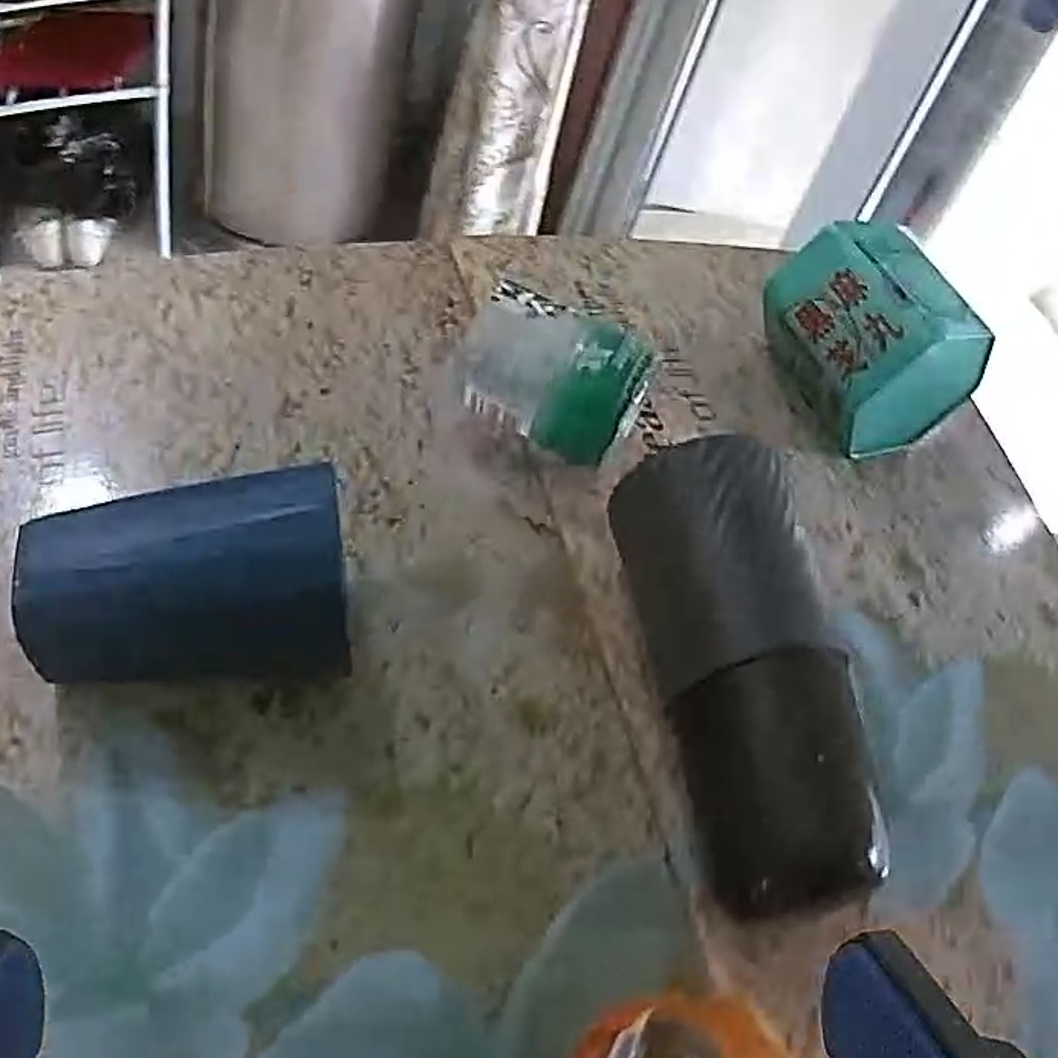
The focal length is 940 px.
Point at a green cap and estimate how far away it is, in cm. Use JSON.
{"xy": [557, 372], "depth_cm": 38.1}
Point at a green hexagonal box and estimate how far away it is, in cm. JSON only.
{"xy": [876, 360], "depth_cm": 40.8}
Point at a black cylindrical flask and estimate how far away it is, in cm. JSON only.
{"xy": [751, 704], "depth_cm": 31.1}
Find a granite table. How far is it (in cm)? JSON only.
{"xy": [159, 878], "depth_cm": 31.3}
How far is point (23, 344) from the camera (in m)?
0.413
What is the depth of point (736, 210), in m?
1.603
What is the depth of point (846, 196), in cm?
91.7
